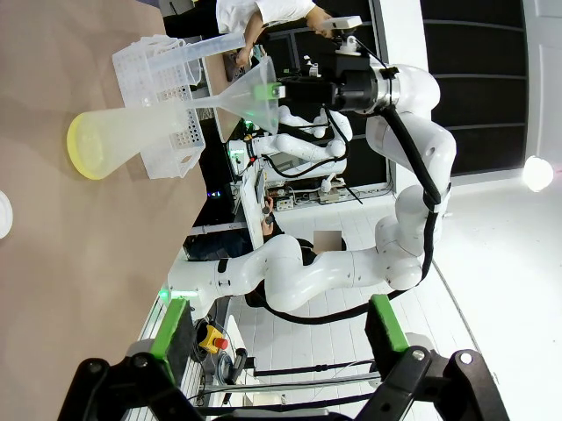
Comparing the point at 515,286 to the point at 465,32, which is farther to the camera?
the point at 465,32

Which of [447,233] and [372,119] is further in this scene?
[447,233]

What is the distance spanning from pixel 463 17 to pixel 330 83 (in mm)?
4505

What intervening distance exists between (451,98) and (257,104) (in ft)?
14.756

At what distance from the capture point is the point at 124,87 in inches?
20.12

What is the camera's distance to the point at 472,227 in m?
3.574

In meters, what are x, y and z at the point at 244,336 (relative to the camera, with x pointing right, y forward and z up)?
(-0.348, 2.971, -1.181)

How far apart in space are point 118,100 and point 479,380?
62.0cm

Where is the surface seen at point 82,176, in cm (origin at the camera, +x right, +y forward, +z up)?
(-28.4, 39.4, 5.7)

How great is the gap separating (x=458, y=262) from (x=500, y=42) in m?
3.294

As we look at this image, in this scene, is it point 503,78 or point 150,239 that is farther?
point 503,78

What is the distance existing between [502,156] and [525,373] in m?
3.710

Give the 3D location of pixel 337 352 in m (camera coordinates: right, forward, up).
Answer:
(0.515, 2.636, -1.212)

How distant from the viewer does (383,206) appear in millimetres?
4531

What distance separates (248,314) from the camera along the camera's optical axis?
323.0 centimetres

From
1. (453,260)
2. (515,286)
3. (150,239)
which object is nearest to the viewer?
(150,239)

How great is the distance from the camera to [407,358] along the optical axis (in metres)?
0.088

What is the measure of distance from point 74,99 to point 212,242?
2.288 metres

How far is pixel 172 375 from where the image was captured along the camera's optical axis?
0.102 metres

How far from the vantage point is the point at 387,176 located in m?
4.795

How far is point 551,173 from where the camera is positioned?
2.071 m

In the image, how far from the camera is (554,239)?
2.933 m

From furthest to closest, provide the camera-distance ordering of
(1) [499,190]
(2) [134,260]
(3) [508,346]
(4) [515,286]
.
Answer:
(1) [499,190] → (4) [515,286] → (3) [508,346] → (2) [134,260]
